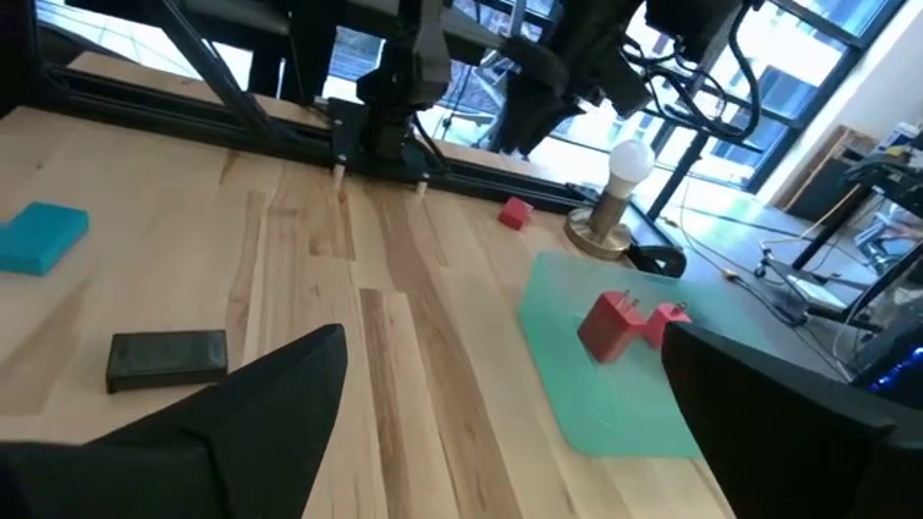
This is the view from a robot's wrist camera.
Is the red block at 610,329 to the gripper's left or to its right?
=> right
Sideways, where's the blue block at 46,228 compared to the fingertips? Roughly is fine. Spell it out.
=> thirty-one centimetres to the left
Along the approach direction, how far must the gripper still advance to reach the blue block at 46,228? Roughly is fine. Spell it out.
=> twenty-two centimetres
